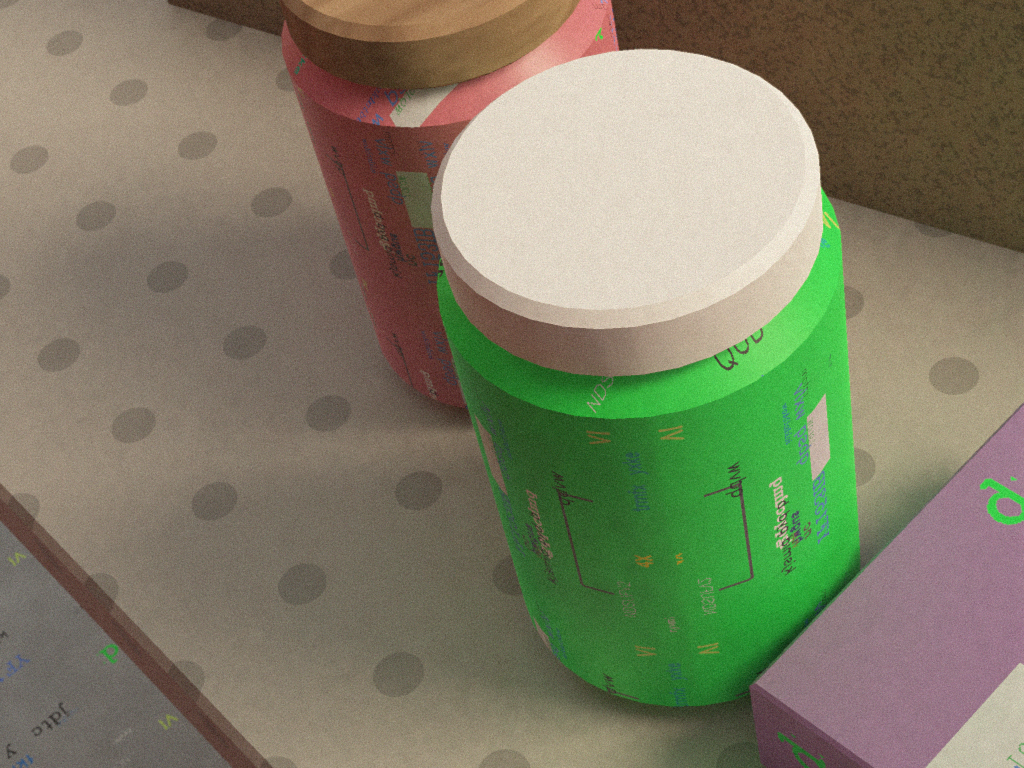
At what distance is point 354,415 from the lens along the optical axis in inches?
17.25

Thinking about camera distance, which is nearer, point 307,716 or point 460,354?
point 460,354

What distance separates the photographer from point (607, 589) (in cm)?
34.5

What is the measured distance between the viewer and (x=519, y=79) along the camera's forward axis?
0.361m

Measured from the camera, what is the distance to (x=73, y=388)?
0.458 m

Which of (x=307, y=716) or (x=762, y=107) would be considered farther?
(x=307, y=716)

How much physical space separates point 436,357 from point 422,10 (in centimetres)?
8.8

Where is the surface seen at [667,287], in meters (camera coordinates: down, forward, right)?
(-0.014, 0.294, 0.023)

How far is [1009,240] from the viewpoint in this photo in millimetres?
434

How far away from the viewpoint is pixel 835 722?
1.109 ft

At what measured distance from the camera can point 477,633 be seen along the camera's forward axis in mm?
396

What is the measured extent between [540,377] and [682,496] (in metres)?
0.032

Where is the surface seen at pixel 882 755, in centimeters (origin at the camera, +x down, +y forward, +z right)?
(6.2, 33.3, 6.2)

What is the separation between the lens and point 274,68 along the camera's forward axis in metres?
0.519

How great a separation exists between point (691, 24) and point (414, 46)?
0.106 m

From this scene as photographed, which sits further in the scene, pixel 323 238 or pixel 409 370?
pixel 323 238

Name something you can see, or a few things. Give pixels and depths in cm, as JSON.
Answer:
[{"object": "jar", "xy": [654, 365], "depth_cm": 30.0}]

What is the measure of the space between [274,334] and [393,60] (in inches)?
4.68
